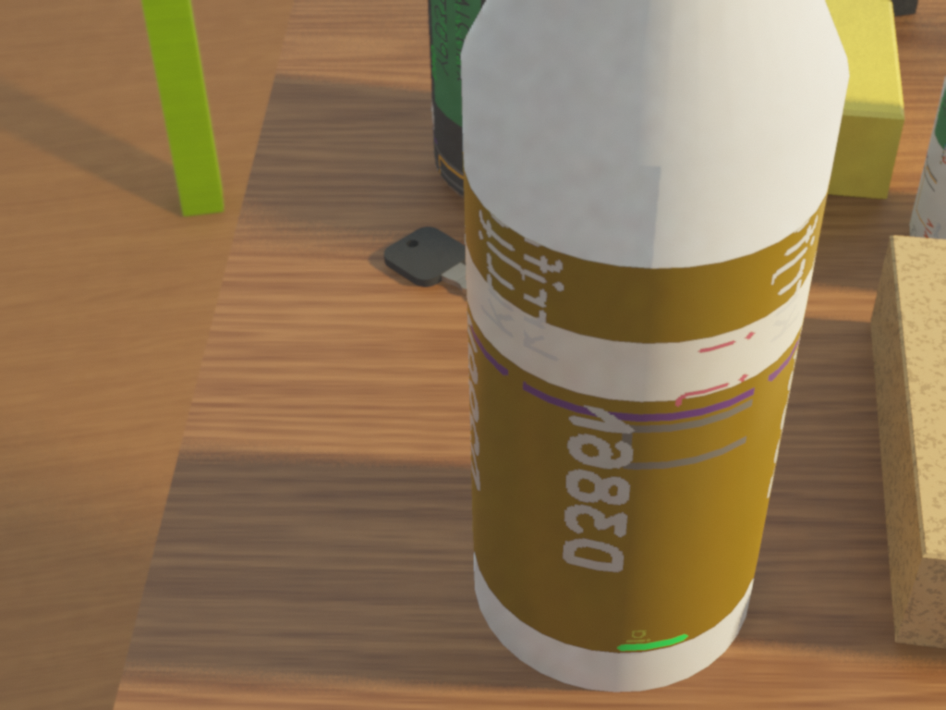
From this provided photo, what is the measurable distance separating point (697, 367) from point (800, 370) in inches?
6.10

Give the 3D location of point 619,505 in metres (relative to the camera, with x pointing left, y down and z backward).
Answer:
(-0.029, 0.030, -0.275)

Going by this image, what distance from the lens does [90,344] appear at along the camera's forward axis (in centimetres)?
153.4

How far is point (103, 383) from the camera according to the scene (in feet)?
4.878

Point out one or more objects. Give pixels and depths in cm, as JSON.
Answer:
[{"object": "key", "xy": [429, 258], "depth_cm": 43.2}]

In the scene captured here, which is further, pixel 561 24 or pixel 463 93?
pixel 463 93

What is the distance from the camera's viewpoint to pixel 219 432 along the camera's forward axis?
0.382 m

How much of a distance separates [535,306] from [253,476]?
5.70 inches

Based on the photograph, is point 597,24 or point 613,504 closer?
point 597,24

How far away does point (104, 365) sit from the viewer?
1508mm

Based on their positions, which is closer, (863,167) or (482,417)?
(482,417)

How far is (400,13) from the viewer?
0.554 meters

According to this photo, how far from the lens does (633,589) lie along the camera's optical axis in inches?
11.50

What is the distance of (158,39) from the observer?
1.538 metres

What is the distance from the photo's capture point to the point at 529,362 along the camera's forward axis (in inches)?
10.21

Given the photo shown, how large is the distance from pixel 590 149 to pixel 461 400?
0.575 ft

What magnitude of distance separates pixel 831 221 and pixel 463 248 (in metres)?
0.120

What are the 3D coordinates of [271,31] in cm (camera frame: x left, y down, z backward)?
(29.8, -47.6, -204.1)
